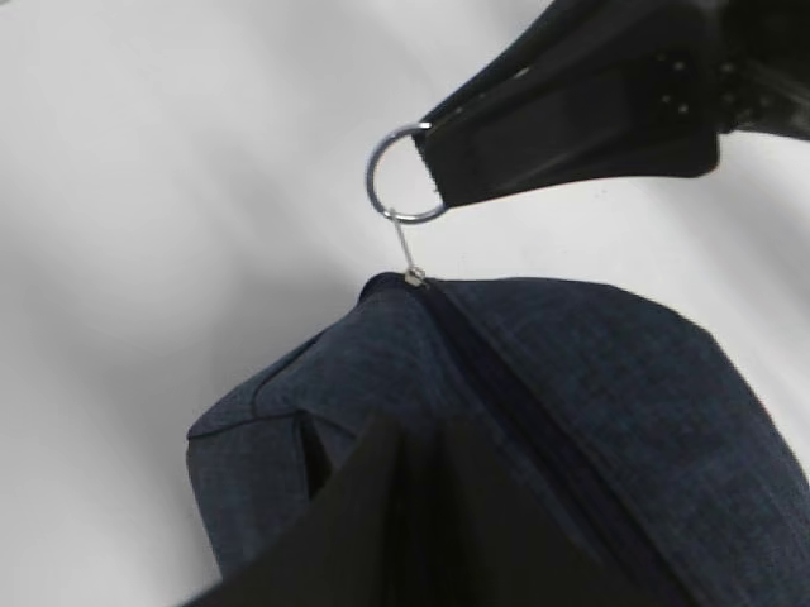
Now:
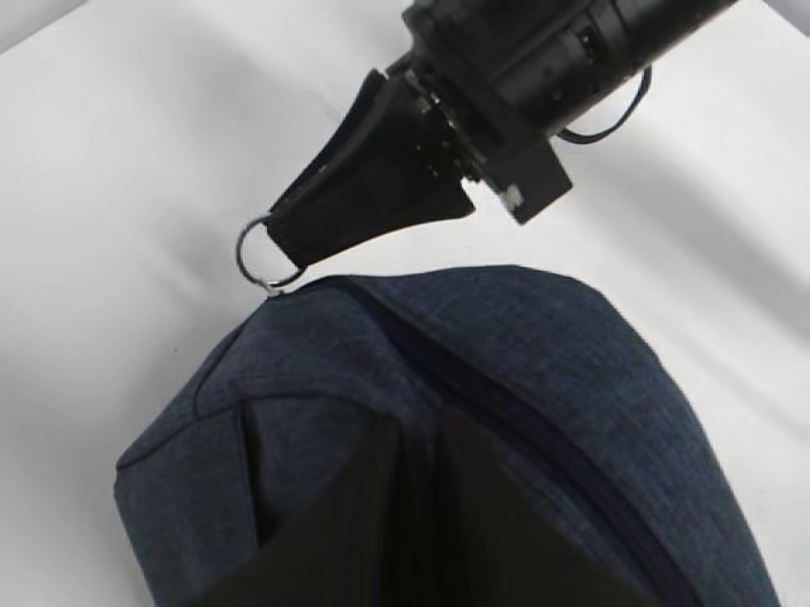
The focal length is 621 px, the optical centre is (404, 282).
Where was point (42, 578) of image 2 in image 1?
[72, 504]
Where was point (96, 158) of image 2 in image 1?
[188, 89]
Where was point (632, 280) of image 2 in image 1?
[705, 310]
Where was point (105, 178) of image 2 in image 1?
[194, 111]
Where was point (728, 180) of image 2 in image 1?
out of view
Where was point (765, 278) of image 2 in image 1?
out of view
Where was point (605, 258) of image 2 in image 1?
[682, 283]
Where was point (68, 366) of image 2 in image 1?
[130, 296]
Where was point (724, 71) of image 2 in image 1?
out of view
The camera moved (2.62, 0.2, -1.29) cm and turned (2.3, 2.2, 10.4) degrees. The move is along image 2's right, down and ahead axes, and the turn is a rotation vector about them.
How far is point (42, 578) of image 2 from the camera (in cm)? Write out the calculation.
In image 1: (72, 504)
Lens distortion: small
Corrected for the turn = (72, 504) rotated by (-2.3, -2.2, -10.4) degrees = (85, 598)
Parallax in x = 85 - 42 = 43 px
Pixels from centre = 85 - 404 = -319 px
Depth = (focal length * move right - pixels from centre * move ahead) / parallax = (621 * 2.62 - (-319) * (-1.29)) / 43 = (1627.02 - 411.51) / 43 = 1215.51 / 43 = 28.3 cm
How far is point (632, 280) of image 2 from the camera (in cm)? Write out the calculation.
In image 1: (705, 310)
Lens distortion: small
Corrected for the turn = (705, 310) rotated by (-2.3, -2.2, -10.4) degrees = (679, 282)
Parallax in x = 679 - 632 = 47 px
Pixels from centre = 679 - 404 = 275 px
Depth = (focal length * move right - pixels from centre * move ahead) / parallax = (621 * 2.62 - 275 * (-1.29)) / 47 = (1627.02 - (-354.75)) / 47 = 1981.77 / 47 = 42.2 cm
